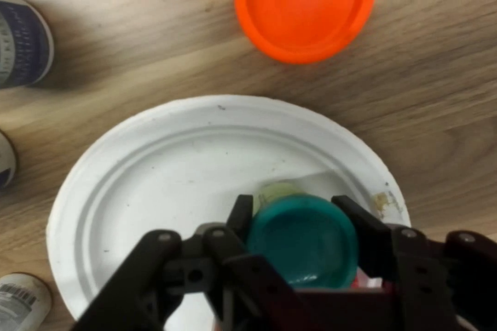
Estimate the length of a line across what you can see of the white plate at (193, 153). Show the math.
Physical span ≈ 18.5 cm
Edge pixels: (47, 231), (363, 143)
Apparent span = √((363 - 47)² + (231 - 143)²) = 328 px
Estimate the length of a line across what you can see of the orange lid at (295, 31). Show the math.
Physical span ≈ 4.2 cm
Edge pixels: (244, 31), (359, 31)
Apparent span = 359 - 244 = 115 px
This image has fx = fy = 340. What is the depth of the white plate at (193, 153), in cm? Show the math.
Depth = focal length × physical span / apparent span = 340 × 18.5 / 328 = 19.2 cm
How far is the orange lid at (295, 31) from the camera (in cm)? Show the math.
Depth = focal length × physical span / apparent span = 340 × 4.2 / 115 = 12.4 cm
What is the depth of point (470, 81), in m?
0.180
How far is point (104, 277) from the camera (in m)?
0.227
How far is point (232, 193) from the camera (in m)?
0.207
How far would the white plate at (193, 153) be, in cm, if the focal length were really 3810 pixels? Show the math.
Depth = focal length × physical span / apparent span = 3810 × 18.5 / 328 = 214.9 cm
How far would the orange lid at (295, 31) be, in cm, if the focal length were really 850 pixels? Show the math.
Depth = focal length × physical span / apparent span = 850 × 4.2 / 115 = 31.0 cm
